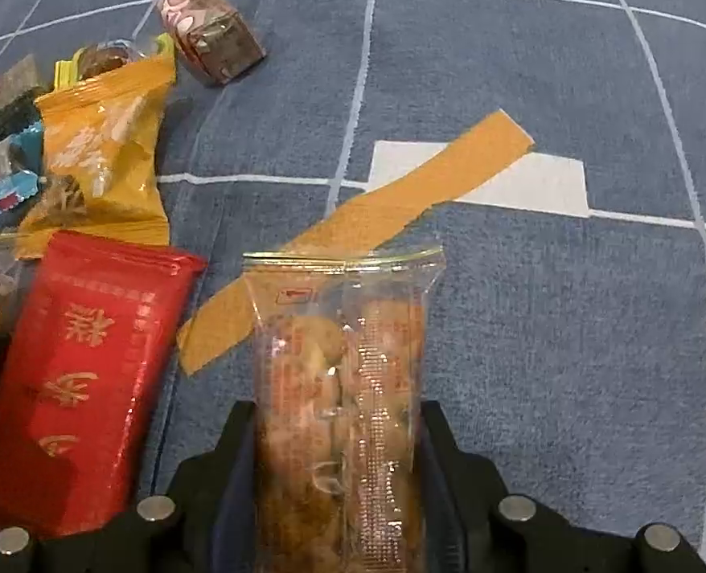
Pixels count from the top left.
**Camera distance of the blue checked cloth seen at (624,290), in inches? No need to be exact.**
That's 5 in.

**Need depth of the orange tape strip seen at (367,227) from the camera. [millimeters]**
That's 152 mm.

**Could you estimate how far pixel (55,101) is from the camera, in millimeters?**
The depth is 166 mm.

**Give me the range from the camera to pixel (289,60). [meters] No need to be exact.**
Looks like 0.19 m.

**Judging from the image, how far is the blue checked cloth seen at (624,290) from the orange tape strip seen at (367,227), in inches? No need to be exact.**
About 3 in apart.

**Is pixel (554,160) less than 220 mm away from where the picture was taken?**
yep

